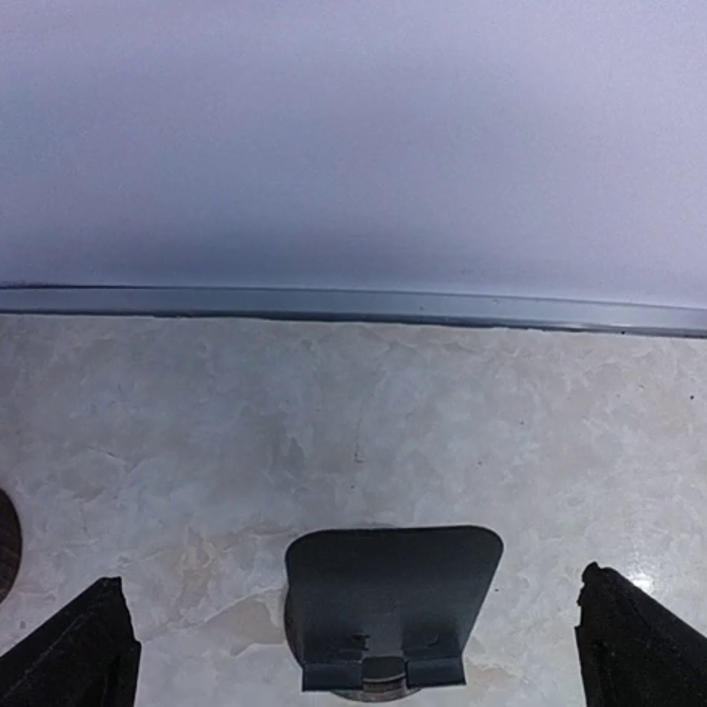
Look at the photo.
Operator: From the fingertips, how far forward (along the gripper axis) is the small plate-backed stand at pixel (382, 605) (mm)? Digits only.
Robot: 50
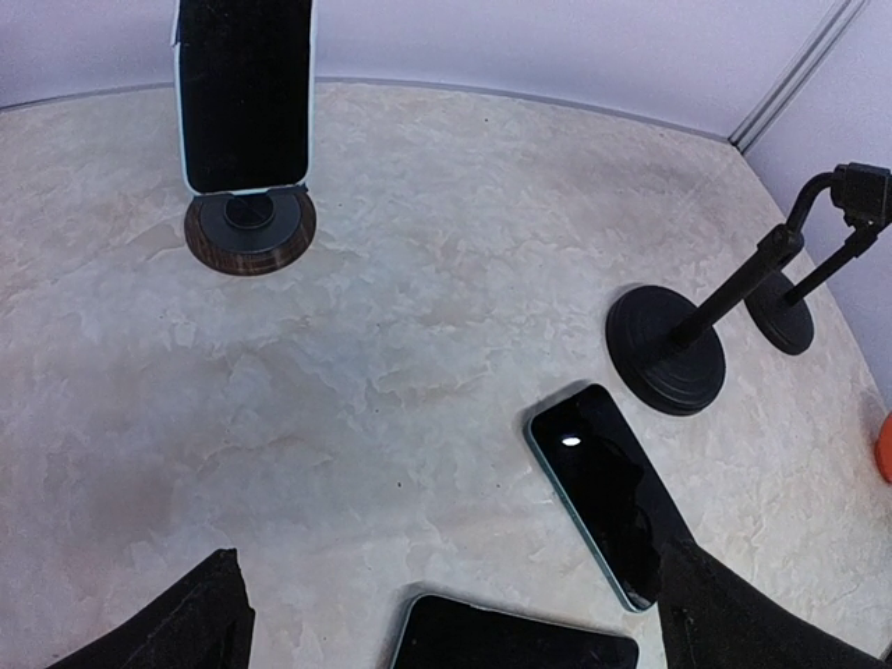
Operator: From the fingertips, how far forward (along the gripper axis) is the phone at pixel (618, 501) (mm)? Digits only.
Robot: 149
